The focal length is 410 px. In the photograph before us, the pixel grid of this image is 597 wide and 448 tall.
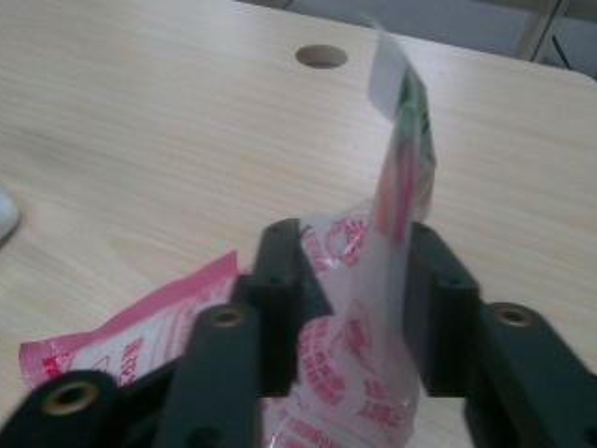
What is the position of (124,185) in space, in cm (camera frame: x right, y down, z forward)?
(-11.0, -2.4, 25.9)

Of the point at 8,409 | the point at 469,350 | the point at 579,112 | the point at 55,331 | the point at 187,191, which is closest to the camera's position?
the point at 469,350

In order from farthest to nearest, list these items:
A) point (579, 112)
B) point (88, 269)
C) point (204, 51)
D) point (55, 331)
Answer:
point (204, 51)
point (579, 112)
point (88, 269)
point (55, 331)

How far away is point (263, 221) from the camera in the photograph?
0.787 feet

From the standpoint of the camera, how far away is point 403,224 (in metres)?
0.089

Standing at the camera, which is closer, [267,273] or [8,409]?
[267,273]

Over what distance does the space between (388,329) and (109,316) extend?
0.157 meters

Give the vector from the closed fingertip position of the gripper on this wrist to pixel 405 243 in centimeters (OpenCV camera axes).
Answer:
(1.3, -0.2, -2.2)

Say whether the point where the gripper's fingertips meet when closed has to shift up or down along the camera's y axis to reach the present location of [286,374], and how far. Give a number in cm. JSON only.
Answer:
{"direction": "down", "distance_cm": 2.3}

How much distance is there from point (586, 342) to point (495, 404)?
16.6 cm

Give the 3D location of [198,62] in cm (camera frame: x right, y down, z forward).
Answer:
(-8.9, -14.5, 36.4)

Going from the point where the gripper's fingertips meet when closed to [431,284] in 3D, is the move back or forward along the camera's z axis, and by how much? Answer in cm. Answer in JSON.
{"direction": "back", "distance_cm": 3.6}

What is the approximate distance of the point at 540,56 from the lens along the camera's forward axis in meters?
1.423

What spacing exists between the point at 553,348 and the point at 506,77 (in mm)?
361

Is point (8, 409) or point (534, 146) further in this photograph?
point (534, 146)

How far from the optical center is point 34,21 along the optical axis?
414mm

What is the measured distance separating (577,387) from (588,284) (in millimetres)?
198

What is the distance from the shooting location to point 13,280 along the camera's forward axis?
21.2 centimetres

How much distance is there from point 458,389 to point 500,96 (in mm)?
324

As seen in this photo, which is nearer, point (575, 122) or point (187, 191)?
point (187, 191)

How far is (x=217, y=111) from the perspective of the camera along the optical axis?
1.031ft

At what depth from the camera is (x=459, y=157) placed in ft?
0.920

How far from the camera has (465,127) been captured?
0.304 m

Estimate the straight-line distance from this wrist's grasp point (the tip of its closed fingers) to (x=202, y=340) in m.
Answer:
0.055

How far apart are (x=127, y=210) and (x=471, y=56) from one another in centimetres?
33.4

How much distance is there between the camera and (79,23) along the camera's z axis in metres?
0.413

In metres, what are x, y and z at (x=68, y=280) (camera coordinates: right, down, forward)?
(-0.119, 0.030, 0.212)
